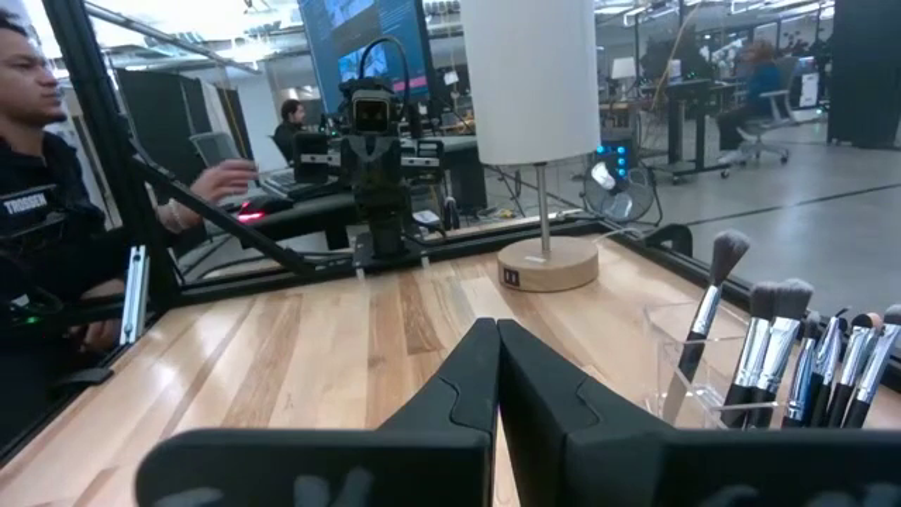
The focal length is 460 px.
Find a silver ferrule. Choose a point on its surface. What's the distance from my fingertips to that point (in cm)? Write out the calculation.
Where the fingertips would meet: at (496, 334), depth: about 10.9 cm
Silver ferrule: at (706, 314), depth: about 33.6 cm
Forward = object depth - fingertip depth = 33.6 - 10.9 = 22.7 cm
Right of the fingertips: about 17.7 cm
Down from the fingertips: about 2.5 cm
Straight-line distance = sqrt(forward^2 + right^2 + down^2) = sqrt(22.7^2 + 17.7^2 + 2.5^2) = 28.9 cm
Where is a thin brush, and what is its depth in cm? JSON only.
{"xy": [796, 290], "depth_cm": 27.3}
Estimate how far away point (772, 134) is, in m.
4.458
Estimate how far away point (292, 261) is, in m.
0.736
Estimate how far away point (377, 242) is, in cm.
75.3
